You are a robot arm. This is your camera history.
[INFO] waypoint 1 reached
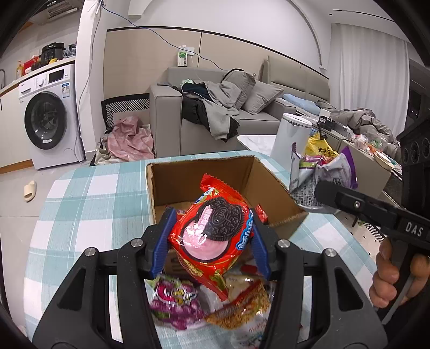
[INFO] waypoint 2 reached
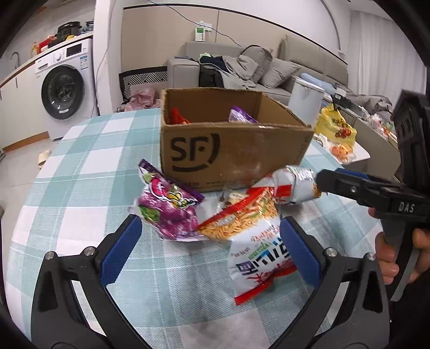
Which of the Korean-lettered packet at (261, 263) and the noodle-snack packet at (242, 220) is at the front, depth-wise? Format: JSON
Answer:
{"estimate": "Korean-lettered packet"}
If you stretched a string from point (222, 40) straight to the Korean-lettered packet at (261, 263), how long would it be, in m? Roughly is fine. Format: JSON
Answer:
{"estimate_m": 2.3}
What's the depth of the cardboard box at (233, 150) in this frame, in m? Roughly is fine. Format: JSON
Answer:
{"estimate_m": 0.2}
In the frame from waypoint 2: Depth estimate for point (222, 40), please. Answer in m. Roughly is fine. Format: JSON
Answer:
{"estimate_m": 1.7}
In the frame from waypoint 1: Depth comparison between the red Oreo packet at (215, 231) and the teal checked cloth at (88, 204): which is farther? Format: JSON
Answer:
{"estimate": "teal checked cloth"}
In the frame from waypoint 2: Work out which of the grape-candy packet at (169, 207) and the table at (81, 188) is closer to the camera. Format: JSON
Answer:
{"estimate": "grape-candy packet"}
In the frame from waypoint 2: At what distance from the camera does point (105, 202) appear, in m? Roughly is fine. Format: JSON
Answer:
{"estimate_m": 0.2}
